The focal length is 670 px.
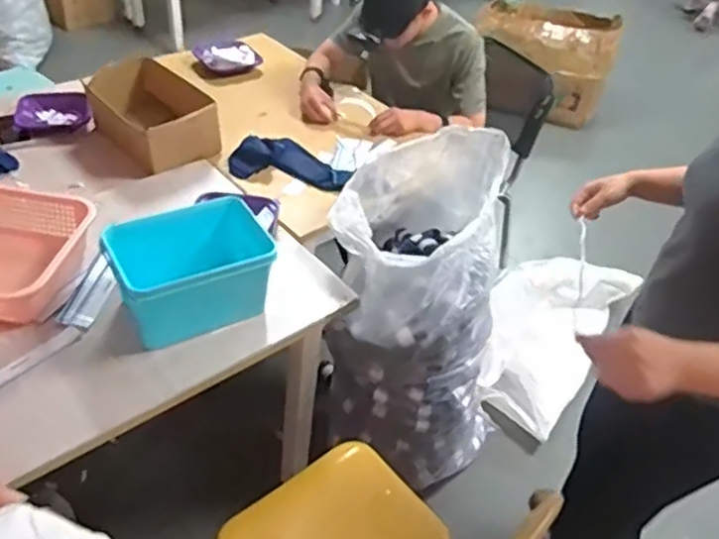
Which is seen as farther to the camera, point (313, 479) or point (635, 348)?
point (313, 479)

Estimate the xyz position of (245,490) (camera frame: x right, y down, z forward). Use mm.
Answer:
(-290, 562, 1682)

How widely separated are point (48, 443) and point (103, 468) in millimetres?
809

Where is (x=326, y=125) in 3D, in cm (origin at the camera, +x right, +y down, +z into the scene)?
(-9.5, -41.6, 191.5)

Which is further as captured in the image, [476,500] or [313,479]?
[476,500]

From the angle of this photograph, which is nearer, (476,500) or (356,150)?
(356,150)

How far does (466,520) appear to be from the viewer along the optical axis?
2116 millimetres

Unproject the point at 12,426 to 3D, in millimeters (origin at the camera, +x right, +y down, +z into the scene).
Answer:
(-552, 250, 1045)

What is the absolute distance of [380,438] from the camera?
172.7 centimetres

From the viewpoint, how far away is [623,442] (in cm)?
149.5

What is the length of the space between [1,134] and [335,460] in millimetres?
1180

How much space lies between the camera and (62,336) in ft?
3.88

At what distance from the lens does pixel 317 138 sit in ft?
6.19

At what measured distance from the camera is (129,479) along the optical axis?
1.74 m

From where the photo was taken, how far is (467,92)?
2.05 m

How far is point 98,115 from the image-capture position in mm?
1738

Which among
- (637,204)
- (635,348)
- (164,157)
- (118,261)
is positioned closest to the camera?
(635,348)

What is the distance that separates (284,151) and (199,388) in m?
0.78

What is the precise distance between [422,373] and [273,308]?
0.47 metres

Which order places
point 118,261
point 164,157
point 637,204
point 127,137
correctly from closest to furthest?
point 118,261 → point 164,157 → point 127,137 → point 637,204

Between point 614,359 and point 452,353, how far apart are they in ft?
2.79

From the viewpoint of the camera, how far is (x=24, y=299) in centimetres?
117.7

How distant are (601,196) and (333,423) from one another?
96.7 centimetres
